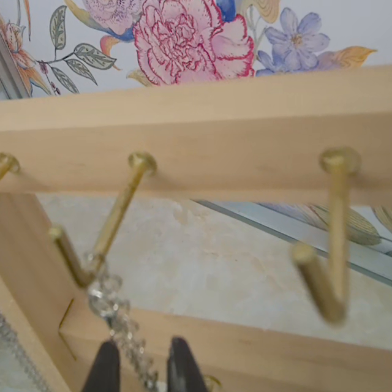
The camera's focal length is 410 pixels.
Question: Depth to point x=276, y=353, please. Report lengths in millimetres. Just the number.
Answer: 142

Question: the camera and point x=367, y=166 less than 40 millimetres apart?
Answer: Nope

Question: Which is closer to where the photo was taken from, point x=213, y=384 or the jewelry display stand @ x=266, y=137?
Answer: jewelry display stand @ x=266, y=137

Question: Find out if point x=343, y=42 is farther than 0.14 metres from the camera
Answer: Yep

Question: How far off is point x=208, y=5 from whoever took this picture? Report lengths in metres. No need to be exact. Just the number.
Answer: 0.34

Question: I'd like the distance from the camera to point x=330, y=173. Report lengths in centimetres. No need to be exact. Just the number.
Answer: 8

